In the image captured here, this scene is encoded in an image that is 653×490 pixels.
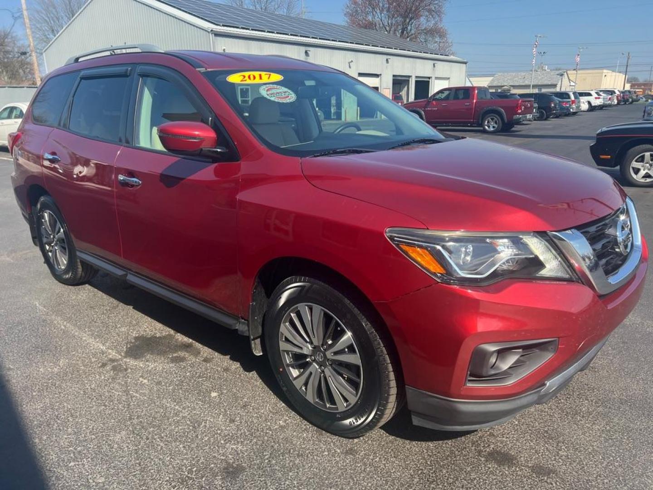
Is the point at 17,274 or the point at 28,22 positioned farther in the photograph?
the point at 28,22

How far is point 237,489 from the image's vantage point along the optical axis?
226 cm

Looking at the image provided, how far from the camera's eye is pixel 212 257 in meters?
2.87

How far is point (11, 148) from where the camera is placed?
5.04 meters

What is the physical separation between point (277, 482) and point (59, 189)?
3053 millimetres

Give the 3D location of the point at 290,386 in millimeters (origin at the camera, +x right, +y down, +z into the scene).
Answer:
(-194, 761, 2734)

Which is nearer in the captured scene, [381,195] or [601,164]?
[381,195]

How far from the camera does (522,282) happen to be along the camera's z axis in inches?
77.7

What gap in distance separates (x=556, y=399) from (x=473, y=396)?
1.13 m

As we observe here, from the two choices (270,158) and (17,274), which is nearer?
(270,158)

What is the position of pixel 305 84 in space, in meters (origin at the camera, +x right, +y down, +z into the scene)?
(-0.14, -1.09, 3.45)

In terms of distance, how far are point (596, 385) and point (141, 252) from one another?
9.73 feet

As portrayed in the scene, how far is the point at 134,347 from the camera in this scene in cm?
356

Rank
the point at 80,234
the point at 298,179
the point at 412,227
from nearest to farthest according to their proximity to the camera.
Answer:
the point at 412,227, the point at 298,179, the point at 80,234

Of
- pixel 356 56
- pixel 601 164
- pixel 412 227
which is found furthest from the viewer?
pixel 356 56

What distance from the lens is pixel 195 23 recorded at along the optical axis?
19016 mm

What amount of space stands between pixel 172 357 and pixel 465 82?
38.7 meters

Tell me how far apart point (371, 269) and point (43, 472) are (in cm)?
182

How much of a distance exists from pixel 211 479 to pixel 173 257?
53.3 inches

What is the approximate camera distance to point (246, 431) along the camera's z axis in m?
2.66

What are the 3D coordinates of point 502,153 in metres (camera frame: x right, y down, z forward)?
(1.01, -0.53, 2.91)

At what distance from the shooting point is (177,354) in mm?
3457

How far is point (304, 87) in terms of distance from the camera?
341 centimetres
